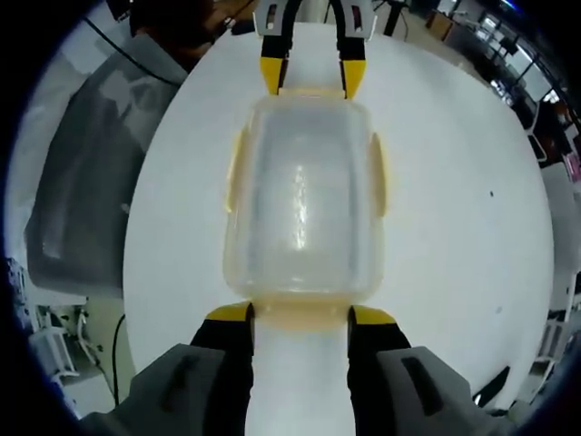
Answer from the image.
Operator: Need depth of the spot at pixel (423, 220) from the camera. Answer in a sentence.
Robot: I'd say 196 mm.
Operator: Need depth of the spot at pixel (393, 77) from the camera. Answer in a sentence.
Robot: I'd say 254 mm.
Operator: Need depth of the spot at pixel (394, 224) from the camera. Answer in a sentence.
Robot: I'd say 195 mm.
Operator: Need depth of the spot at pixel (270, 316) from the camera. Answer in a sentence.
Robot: I'd say 108 mm.
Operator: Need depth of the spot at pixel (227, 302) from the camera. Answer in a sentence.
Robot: I'd say 178 mm.
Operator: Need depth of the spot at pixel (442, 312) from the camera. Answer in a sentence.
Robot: I'd say 172 mm.
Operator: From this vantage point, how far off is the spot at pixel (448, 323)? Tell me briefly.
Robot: 167 mm, roughly.
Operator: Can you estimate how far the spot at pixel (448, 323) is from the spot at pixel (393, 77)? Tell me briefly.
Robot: Around 413 mm.
